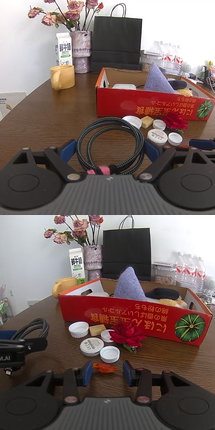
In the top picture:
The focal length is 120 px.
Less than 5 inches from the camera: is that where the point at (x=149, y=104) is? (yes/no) No.
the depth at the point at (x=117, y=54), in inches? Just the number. 23.8
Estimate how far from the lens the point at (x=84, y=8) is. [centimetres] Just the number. 54.8
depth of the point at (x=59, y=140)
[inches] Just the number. 8.3
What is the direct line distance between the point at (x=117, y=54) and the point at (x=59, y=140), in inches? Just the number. 21.1
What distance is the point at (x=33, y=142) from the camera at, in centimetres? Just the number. 19.7
